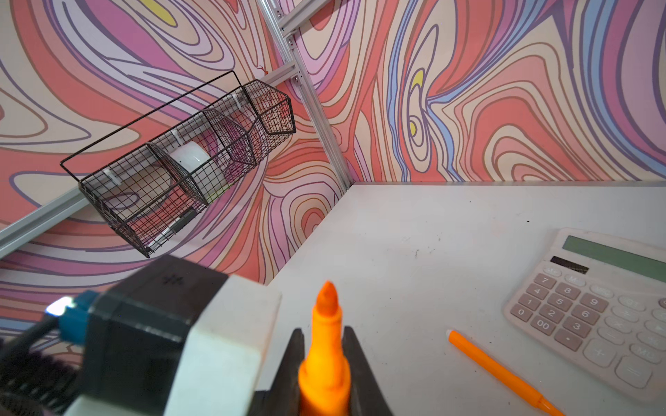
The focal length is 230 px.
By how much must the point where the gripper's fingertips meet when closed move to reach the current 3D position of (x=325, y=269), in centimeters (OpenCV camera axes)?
(1.5, 8.3, 43.5)

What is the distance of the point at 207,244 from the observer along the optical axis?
0.555 metres

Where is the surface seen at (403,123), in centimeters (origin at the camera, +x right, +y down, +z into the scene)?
(21.0, -19.6, 58.2)

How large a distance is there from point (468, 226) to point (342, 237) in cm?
27.1

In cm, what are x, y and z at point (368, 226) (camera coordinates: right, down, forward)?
(12.1, 4.6, 57.5)

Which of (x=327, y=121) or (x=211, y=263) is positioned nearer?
(x=211, y=263)

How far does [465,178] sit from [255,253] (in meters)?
0.560

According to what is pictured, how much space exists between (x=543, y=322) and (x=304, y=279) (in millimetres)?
402

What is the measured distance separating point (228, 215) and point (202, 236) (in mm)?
74

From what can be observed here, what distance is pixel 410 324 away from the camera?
35.2 cm

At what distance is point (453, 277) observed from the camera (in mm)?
377

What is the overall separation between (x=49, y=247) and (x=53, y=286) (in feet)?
0.212

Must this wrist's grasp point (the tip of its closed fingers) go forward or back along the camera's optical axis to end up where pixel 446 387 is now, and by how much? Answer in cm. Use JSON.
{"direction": "forward", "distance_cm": 18.6}

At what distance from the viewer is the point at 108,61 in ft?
1.372

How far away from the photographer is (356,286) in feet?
1.493

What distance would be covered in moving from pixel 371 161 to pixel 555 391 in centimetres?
57.6

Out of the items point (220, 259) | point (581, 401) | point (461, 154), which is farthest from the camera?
point (220, 259)

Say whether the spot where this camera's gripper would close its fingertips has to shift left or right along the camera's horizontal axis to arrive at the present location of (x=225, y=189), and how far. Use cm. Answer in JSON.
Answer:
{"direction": "left", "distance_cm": 17.1}

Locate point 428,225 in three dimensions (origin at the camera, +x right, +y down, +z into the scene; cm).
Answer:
(22.8, 3.7, 48.8)

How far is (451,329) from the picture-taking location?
0.323 m

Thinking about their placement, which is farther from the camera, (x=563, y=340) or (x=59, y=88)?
(x=59, y=88)

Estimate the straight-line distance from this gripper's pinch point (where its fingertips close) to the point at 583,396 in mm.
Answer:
318

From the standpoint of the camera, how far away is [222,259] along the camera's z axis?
57.8cm

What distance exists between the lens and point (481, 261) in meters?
0.375

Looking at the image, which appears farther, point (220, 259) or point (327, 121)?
point (327, 121)

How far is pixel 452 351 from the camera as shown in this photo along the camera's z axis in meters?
0.304

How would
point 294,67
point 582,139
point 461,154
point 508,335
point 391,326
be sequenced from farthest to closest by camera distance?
point 294,67 → point 461,154 → point 582,139 → point 391,326 → point 508,335
